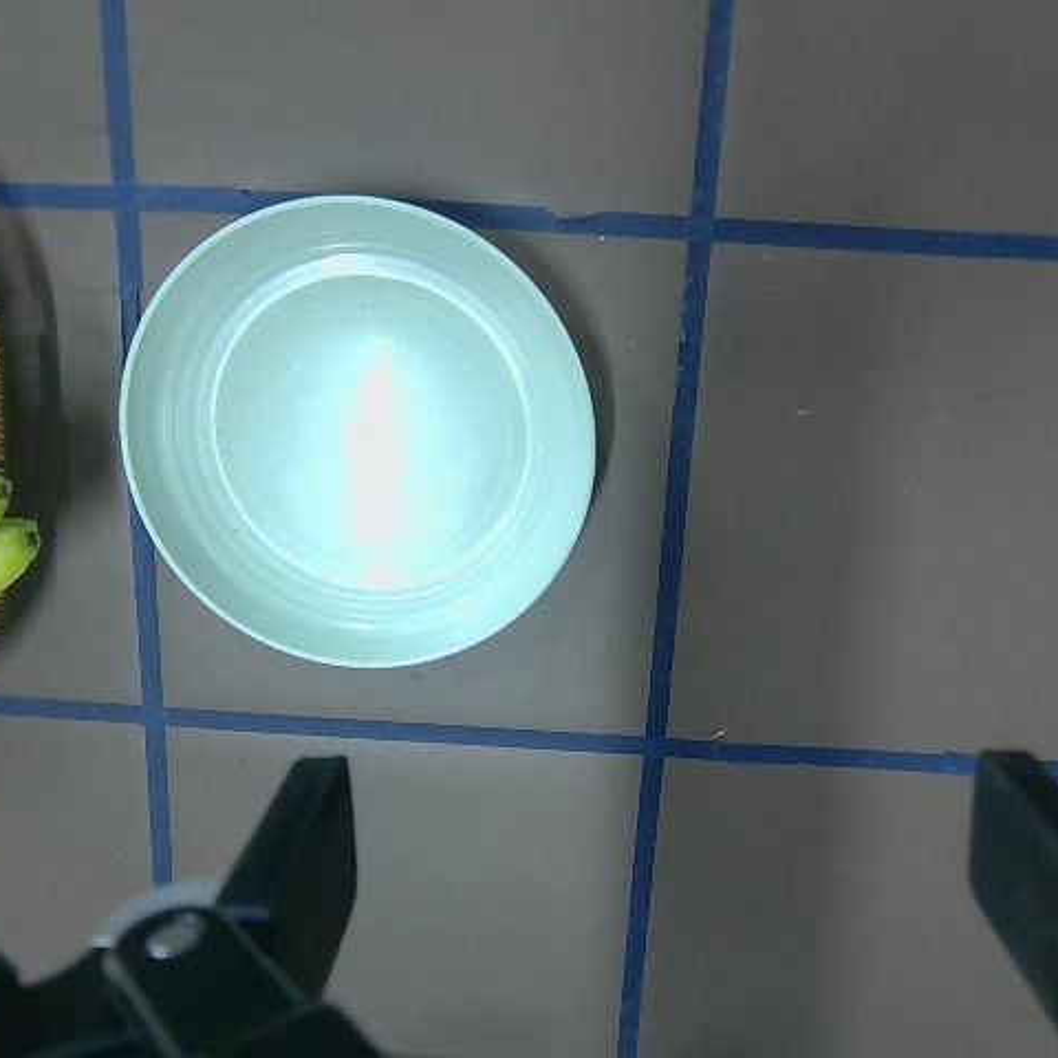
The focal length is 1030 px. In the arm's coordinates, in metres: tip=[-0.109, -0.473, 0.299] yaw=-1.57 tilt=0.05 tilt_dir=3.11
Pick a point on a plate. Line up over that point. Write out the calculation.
Plate: pixel (355, 408)
Where the gripper would land: (628, 442)
Gap right in the image ≈ -0.117 m
Gap up in the image ≈ 0.018 m
Image right, in the arm's axes = (cos(yaw), sin(yaw)) = (cos(-1.57), sin(-1.57)) = (0.001, -1.000)
Image up, in the arm's axes = (-sin(yaw), cos(yaw)) = (1.000, 0.001)
Move = gap right · image right + gap up · image up = -0.117 · (0.001, -1.000) + 0.018 · (1.000, 0.001) = (0.018, 0.117) m
Target = tip + move = (-0.109, -0.473) + (0.018, 0.117) = (-0.091, -0.356) m
Distance to move = √(0.018² + 0.117²) = 0.118 m
Lined up already (within 0.02 m)? 0.118 ≥ 0.02, so no
